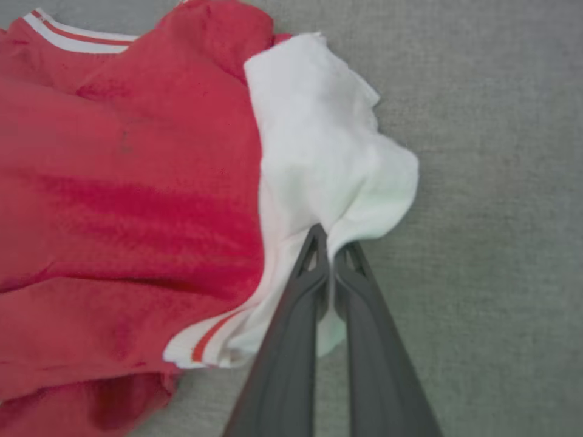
farther from viewpoint point (192, 125) vs point (199, 186) - Point (192, 125)
distance from camera to point (515, 367) - 10.9 cm
point (386, 280) depth - 12.8 cm
point (424, 116)-point (10, 28) closer to camera - Point (424, 116)
